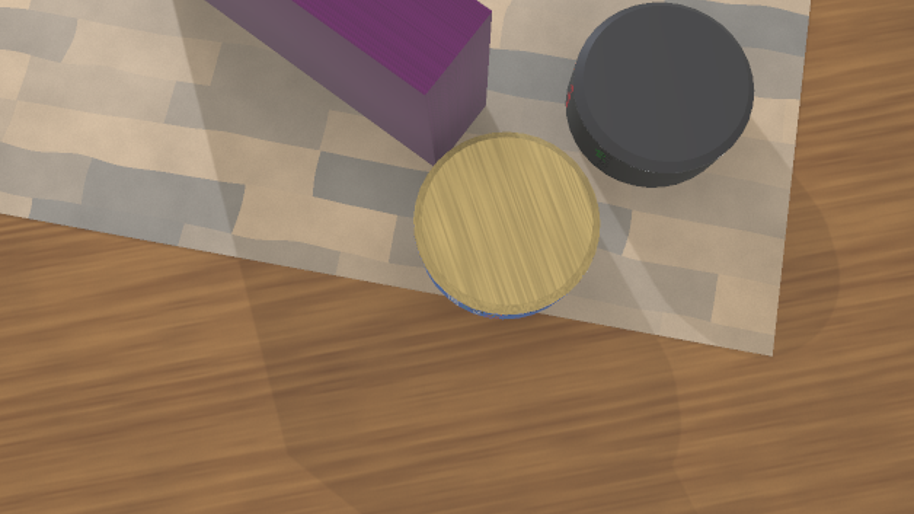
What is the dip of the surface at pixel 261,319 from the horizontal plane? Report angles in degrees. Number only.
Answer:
0
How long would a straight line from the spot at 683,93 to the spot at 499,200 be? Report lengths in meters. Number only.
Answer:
0.10
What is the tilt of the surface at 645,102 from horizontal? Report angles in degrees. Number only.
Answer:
0
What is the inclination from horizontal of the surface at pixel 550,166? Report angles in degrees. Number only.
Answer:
0
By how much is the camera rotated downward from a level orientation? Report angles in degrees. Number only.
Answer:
81
